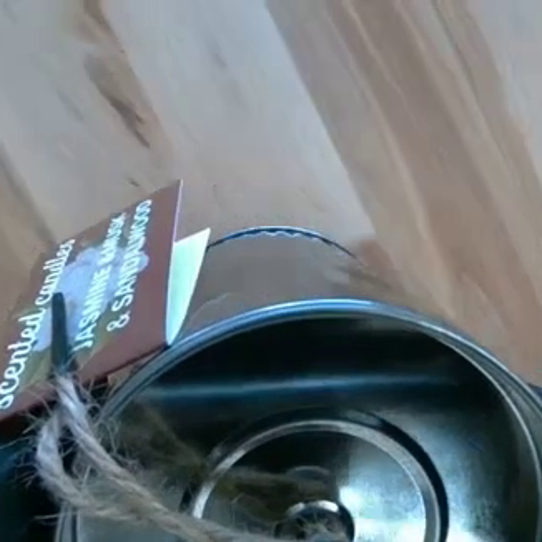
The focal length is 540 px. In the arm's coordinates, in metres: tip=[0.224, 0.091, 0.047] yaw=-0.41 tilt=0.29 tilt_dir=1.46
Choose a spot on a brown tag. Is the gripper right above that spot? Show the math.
Brown tag: at (103, 266)
Where the gripper would land: (304, 391)
Error right in the picture ≈ -0.034 m
Error up in the picture ≈ 0.026 m
Picture right, in the arm's axes = (cos(yaw), sin(yaw)) = (cos(-0.41), sin(-0.41)) = (0.917, -0.399)
Picture up, in the arm's axes = (-sin(yaw), cos(yaw)) = (0.399, 0.917)
Move = error right × picture right + error up × picture up = -0.034 × (0.917, -0.399) + 0.026 × (0.399, 0.917) = (-0.021, 0.037) m
Target = tip + move = (0.224, 0.091) + (-0.021, 0.037) = (0.203, 0.128) m
Distance to move = √((-0.021)² + 0.037²) = 0.043 m
Lined up (within 0.02 m)? 0.043 ≥ 0.02, so no
